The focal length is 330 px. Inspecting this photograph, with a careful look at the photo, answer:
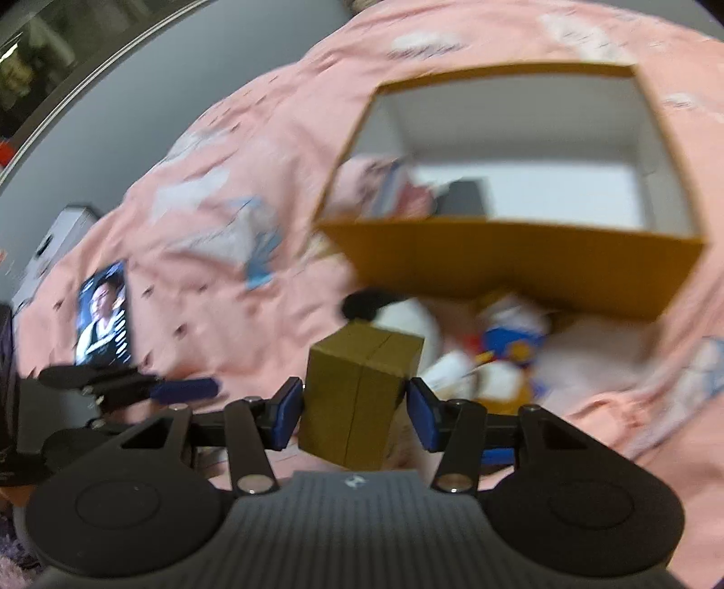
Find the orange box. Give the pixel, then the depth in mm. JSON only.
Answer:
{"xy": [512, 267], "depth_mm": 234}

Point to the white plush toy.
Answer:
(407, 322)

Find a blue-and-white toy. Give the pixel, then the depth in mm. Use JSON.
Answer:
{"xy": [512, 335], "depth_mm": 228}

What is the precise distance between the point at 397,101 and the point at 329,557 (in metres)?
0.425

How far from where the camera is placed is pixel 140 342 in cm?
26.4

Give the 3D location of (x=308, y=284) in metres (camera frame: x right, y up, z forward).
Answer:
(-0.052, 0.024, 0.369)

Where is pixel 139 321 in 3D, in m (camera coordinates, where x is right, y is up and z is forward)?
(-0.205, -0.014, 0.274)

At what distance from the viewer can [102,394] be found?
166mm

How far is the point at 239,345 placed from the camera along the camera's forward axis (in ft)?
1.052

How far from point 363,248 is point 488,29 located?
628 mm

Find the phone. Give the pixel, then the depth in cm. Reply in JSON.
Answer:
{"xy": [104, 313], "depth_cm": 27.9}

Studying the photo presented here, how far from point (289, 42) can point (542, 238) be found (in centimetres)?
196.6

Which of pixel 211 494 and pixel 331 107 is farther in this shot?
pixel 331 107

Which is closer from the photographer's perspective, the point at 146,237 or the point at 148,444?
the point at 148,444

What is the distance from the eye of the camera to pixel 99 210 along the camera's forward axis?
1056mm

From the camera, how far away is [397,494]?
5.2 centimetres

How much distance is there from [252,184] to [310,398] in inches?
12.12

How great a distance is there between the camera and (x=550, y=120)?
0.970 feet

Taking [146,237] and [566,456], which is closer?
[566,456]

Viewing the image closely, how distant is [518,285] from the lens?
25.0cm

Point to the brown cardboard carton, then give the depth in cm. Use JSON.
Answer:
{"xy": [360, 399], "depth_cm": 12.5}

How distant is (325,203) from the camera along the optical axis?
282 mm
